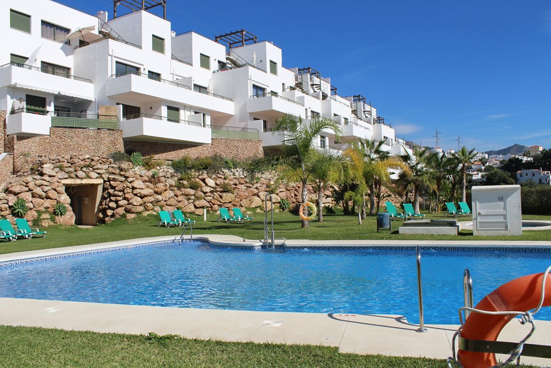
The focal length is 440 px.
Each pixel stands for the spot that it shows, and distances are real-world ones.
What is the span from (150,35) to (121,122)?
7850 millimetres

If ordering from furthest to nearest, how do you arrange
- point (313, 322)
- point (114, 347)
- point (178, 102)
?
point (178, 102) → point (313, 322) → point (114, 347)

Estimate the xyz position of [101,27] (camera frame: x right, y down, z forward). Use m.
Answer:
(-12.42, -11.17, 31.39)

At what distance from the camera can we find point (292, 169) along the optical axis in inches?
824

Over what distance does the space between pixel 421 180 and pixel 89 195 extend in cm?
2300

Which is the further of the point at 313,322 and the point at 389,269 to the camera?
the point at 389,269

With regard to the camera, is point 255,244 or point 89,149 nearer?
point 255,244

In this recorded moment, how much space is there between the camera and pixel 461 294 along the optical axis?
848cm

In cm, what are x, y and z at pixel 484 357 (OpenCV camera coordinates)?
(148, 123, 312)

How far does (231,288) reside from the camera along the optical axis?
30.7 ft

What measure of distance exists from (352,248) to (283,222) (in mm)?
10492

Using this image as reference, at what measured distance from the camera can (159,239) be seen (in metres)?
16.7

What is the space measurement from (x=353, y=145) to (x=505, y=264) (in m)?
17.1

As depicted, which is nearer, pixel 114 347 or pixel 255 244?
pixel 114 347

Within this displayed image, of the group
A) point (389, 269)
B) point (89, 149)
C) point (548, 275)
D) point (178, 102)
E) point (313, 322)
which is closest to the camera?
point (548, 275)

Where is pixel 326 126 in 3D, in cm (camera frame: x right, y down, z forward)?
(240, -272, 2080)

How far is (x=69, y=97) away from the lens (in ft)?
87.6

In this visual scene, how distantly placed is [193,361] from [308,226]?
1438 centimetres

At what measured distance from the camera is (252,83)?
3559 cm

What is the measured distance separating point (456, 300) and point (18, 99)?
2484 centimetres

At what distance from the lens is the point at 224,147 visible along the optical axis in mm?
31750

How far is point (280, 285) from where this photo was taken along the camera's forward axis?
31.2 feet

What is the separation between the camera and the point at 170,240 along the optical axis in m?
16.9
